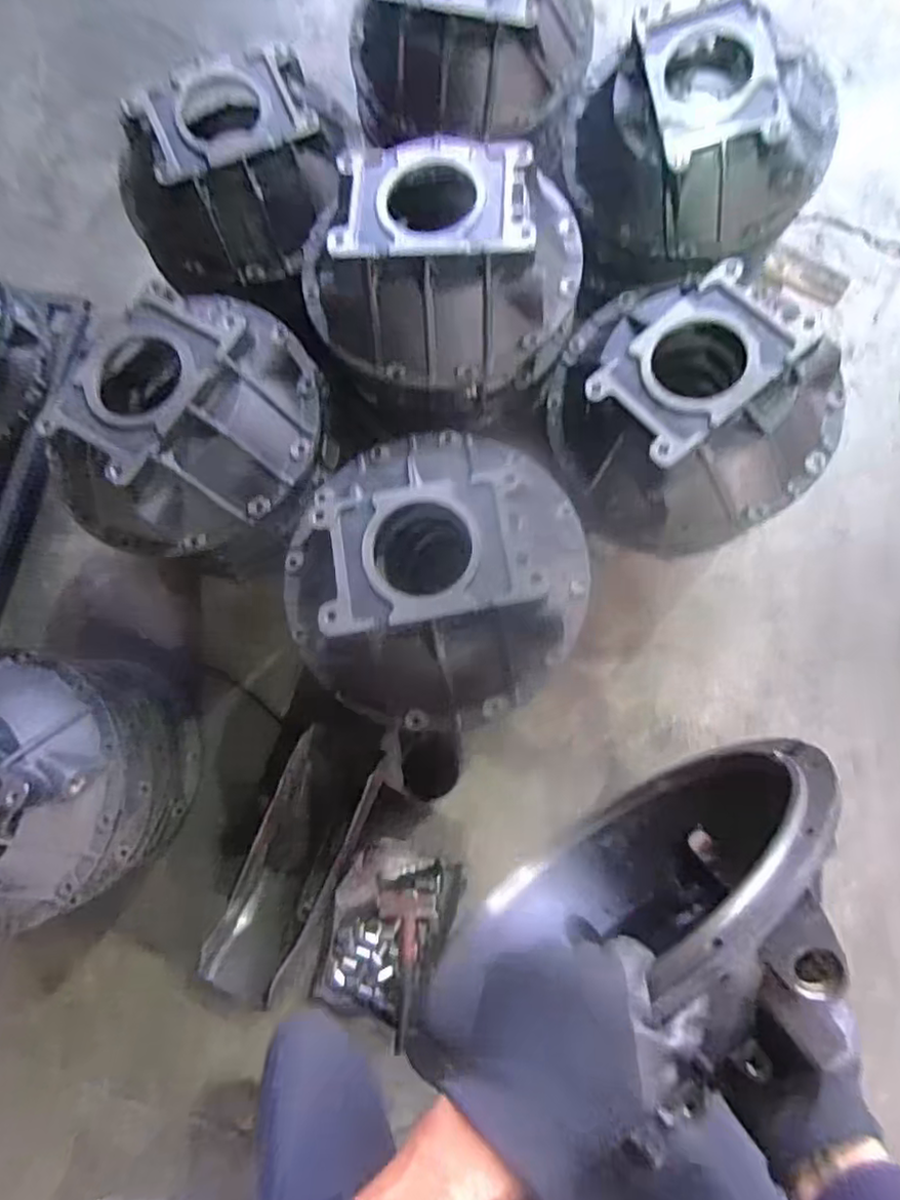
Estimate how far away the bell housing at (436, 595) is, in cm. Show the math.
Endpoints: (284, 578), (591, 578)
True size ≈ 37.7 cm
Size in pixels = 591 − 284 = 307 px
Focal length ≈ 640 px
Distance from the camera = focal length × true size / size in pixels = 640 × 37.7 / 307 = 78.6 cm
